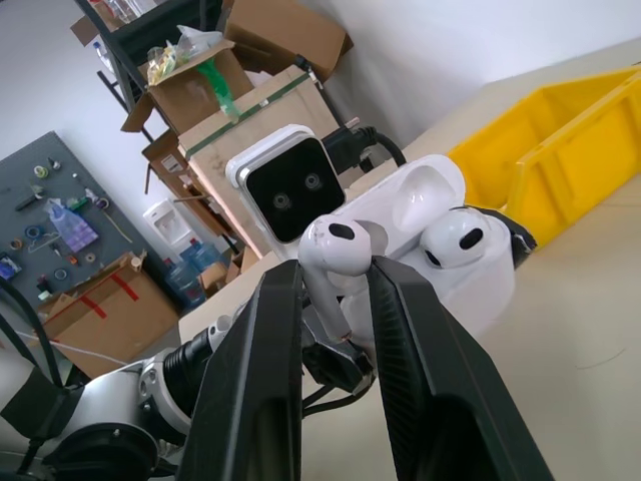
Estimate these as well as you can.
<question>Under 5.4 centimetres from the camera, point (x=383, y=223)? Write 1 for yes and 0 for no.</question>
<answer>0</answer>
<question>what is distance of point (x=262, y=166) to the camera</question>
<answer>About 17.9 centimetres</answer>
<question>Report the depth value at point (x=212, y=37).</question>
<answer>About 99.2 centimetres</answer>
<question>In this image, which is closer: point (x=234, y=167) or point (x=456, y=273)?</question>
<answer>Point (x=456, y=273)</answer>
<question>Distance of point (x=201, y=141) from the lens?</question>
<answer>About 97.4 centimetres</answer>
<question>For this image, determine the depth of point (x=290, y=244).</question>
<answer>About 18.9 centimetres</answer>
